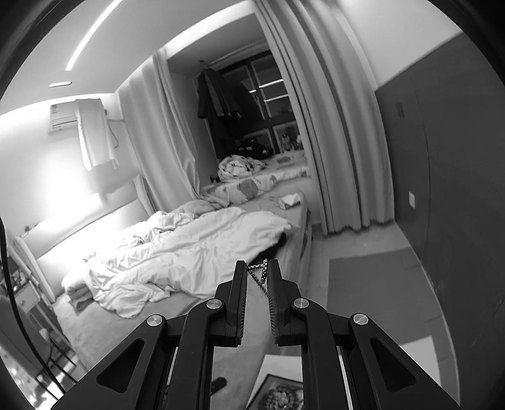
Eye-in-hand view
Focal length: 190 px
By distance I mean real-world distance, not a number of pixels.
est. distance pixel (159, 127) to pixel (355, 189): 2.03 m.
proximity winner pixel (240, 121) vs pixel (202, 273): Pixel (202, 273).
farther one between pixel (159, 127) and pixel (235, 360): Pixel (159, 127).
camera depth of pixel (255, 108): 2.39 m.
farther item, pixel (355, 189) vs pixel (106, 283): Pixel (355, 189).
